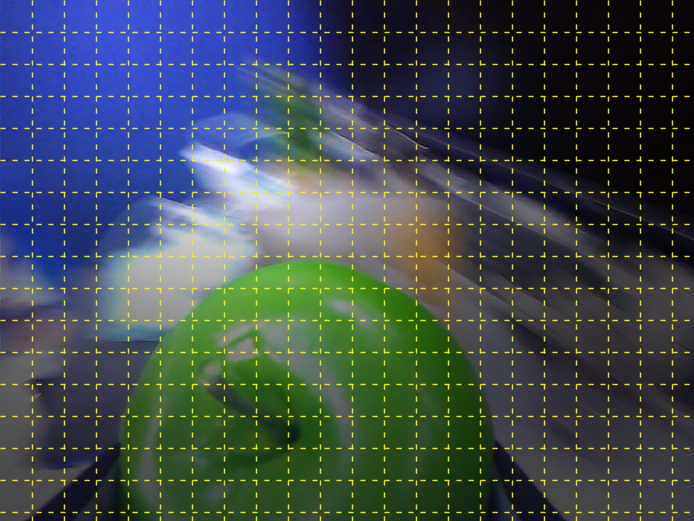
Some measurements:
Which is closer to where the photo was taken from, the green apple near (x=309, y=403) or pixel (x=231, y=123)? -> the green apple near (x=309, y=403)
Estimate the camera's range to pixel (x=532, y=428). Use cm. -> roughly 47.4 cm
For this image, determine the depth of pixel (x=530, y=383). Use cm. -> roughly 50.7 cm
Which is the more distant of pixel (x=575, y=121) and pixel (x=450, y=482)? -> pixel (x=575, y=121)
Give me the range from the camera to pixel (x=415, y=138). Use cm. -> roughly 55.7 cm
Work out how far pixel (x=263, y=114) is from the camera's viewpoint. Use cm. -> roughly 80.6 cm
